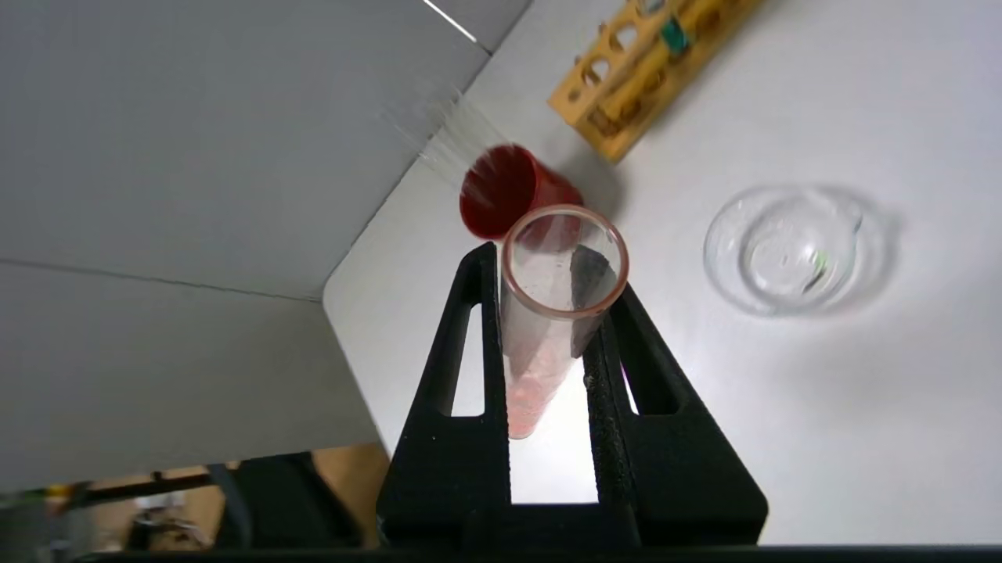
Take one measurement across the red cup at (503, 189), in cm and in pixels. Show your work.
True span ≈ 8.5 cm
Opposite edges: (460, 208), (550, 170)
Span in pixels = √((550 − 460)² + (208 − 170)²) = 98 px
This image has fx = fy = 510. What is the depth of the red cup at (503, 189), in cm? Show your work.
Distance = focal length × true span ÷ span in pixels = 510 × 8.5 ÷ 98 = 44.2 cm
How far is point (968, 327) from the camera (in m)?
0.297
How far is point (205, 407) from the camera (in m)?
0.775
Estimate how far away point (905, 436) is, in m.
0.306
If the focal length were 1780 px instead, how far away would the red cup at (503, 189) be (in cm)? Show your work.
Distance = focal length × true span ÷ span in pixels = 1780 × 8.5 ÷ 98 = 154.4 cm
